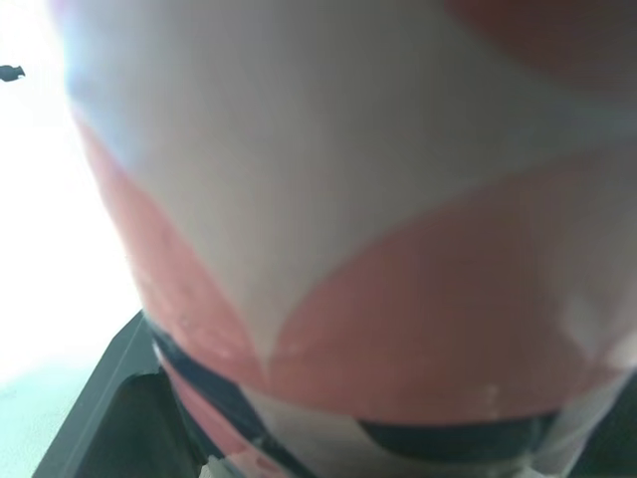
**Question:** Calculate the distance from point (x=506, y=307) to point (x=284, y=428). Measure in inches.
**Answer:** 1.3 in

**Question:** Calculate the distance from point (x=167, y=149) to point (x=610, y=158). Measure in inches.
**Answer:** 3.5 in

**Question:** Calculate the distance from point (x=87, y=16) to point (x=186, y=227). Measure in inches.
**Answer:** 1.1 in

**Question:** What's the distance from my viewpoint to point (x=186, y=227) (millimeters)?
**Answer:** 48 mm

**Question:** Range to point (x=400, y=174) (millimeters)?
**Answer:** 45 mm

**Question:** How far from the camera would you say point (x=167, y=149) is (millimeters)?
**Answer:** 47 mm

